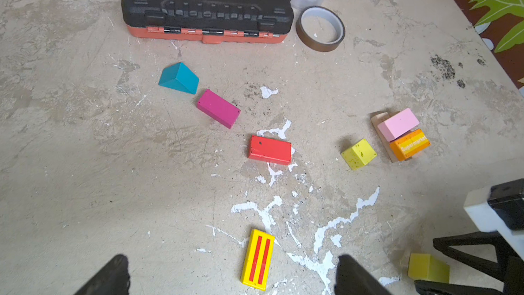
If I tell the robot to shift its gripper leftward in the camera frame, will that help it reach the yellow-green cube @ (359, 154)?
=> no
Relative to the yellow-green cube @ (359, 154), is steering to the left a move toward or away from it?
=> away from
